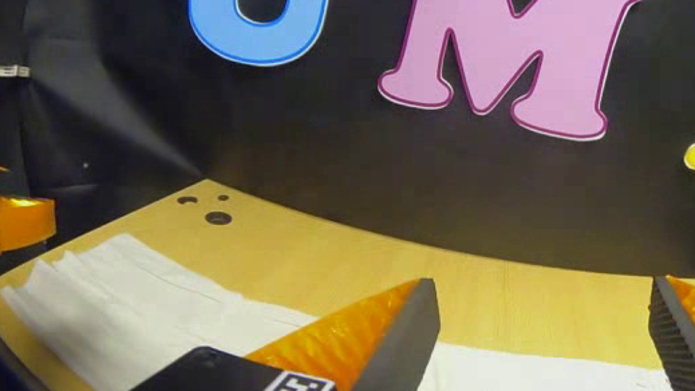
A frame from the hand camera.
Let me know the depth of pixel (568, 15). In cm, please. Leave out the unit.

49.2

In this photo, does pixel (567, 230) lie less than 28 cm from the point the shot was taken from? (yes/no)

no

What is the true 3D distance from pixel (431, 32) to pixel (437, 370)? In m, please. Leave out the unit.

0.550

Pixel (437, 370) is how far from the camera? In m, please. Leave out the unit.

0.557

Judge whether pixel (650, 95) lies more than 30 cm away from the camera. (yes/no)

yes

